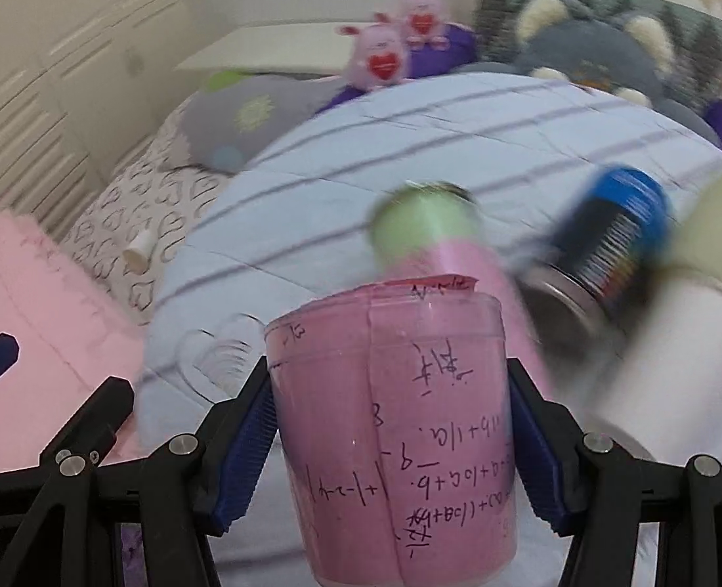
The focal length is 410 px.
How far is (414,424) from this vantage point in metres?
0.075

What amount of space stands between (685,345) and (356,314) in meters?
0.158

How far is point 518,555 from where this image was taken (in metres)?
0.152

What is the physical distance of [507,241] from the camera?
25.8cm

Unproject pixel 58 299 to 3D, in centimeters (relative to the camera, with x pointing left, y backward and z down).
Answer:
(56.2, -60.0, 2.3)

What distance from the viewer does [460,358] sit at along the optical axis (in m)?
0.079

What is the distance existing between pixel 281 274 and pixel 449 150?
0.576 feet

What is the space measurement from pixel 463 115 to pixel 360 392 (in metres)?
0.344

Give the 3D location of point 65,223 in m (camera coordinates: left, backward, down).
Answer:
(1.296, -1.404, -0.272)

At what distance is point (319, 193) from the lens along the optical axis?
0.312 meters

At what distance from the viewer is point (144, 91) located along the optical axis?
1.500 meters

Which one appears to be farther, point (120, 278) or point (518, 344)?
point (120, 278)

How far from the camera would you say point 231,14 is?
55.73 inches

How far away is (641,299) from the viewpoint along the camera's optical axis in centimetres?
20.1

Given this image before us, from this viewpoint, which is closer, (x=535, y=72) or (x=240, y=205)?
(x=240, y=205)

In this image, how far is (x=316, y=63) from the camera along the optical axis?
103.7cm

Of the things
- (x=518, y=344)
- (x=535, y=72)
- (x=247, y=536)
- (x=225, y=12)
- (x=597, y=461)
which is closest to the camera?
(x=597, y=461)

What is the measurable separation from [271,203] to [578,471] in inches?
11.51

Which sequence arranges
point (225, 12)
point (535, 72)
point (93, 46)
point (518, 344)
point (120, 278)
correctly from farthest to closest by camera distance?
point (225, 12), point (93, 46), point (120, 278), point (535, 72), point (518, 344)

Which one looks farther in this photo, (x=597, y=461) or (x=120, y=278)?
(x=120, y=278)

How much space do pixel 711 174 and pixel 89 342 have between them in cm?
84.2

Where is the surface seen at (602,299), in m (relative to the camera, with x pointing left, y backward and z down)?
(-0.111, -0.165, 0.004)
